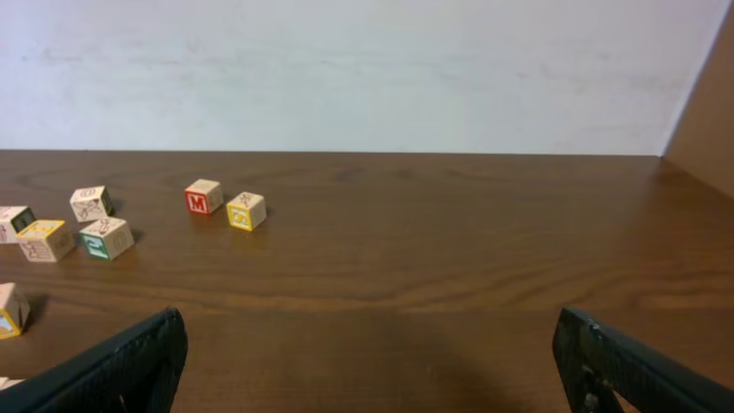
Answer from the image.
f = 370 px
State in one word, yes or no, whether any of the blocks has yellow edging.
Yes

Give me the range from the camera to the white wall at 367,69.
54.5 centimeters

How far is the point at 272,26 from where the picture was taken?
51.1 centimeters

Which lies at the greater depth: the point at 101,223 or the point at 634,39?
the point at 634,39

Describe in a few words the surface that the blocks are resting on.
A dark brown wooden surface

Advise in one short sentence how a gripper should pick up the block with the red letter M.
Close the jaws gently on two opposite sides of the block and lift it straight up.

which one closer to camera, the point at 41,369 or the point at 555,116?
the point at 41,369

